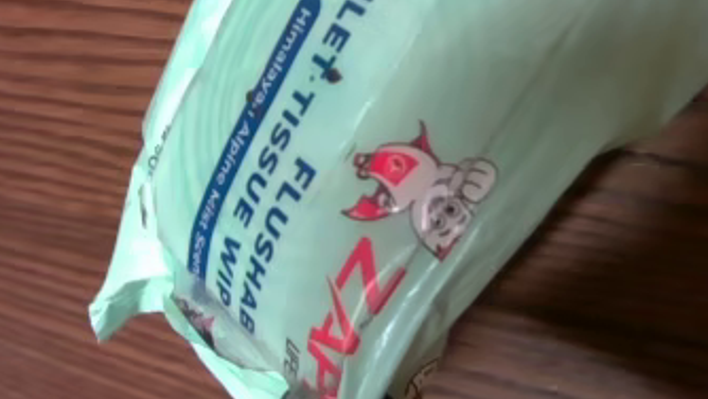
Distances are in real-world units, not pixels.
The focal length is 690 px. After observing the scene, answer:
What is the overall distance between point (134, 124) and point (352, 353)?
0.311 ft

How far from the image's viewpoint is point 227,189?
86 mm

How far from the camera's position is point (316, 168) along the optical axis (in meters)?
0.078

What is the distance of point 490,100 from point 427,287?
0.021 m

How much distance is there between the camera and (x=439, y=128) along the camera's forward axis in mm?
73

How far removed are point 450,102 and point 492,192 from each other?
1.1cm

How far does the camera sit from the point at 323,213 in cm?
7.8

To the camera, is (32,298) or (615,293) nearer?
(615,293)

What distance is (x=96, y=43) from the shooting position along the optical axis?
15.5 cm

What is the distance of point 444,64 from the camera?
0.237 ft

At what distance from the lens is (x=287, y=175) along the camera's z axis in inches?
3.16

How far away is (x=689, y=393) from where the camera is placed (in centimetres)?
10.5

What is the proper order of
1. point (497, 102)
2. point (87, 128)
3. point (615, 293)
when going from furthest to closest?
point (87, 128) > point (615, 293) > point (497, 102)

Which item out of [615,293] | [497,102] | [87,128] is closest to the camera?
[497,102]

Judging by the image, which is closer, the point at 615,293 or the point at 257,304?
the point at 257,304

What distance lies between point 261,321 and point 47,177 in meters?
0.107

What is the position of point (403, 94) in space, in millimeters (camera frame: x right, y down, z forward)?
(5, -11, 74)

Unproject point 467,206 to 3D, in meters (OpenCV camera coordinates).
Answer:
(0.012, 0.001, 0.074)

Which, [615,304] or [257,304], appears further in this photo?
[615,304]

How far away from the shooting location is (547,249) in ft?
0.369

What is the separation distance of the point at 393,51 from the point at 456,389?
0.234ft

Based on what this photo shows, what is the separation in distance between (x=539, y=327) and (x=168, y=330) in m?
0.083

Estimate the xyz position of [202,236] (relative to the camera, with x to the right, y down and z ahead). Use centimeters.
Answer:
(-2.0, 0.5, 8.9)
